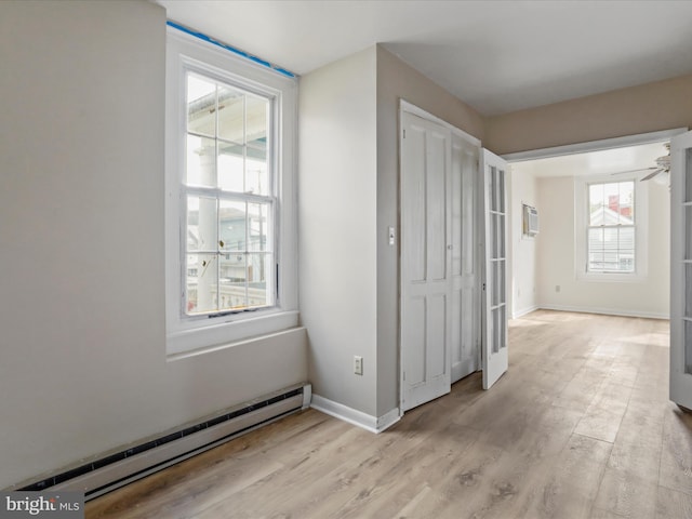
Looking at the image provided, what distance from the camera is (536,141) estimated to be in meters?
3.75

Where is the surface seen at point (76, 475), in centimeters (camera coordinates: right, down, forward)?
(-130, 104, 187)

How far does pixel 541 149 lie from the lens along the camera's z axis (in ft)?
12.2

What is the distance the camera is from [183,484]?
2043 mm

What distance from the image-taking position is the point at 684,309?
9.75 feet

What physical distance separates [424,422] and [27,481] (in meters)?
2.25

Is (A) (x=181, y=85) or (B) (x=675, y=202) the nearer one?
(A) (x=181, y=85)

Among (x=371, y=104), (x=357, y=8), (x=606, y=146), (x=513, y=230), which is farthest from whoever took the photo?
(x=513, y=230)

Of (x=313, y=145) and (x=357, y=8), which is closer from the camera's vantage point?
(x=357, y=8)

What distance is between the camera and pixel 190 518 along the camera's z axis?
5.86 ft

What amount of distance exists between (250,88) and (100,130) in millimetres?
1199

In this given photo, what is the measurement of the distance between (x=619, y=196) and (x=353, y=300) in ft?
22.5

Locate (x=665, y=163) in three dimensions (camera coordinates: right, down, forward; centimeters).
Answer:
(328, -98, 400)

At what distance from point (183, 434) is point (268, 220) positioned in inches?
61.1

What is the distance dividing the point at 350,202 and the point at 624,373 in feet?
10.7

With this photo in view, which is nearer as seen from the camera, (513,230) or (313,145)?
(313,145)

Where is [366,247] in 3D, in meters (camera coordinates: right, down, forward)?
(0.14, -0.09, 2.70)

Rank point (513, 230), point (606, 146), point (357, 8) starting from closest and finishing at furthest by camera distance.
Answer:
point (357, 8), point (606, 146), point (513, 230)

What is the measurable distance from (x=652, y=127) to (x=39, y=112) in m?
4.17

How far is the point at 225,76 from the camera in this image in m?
2.70

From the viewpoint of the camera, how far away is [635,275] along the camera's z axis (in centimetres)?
702

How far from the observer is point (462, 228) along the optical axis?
367 centimetres

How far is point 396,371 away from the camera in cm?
284
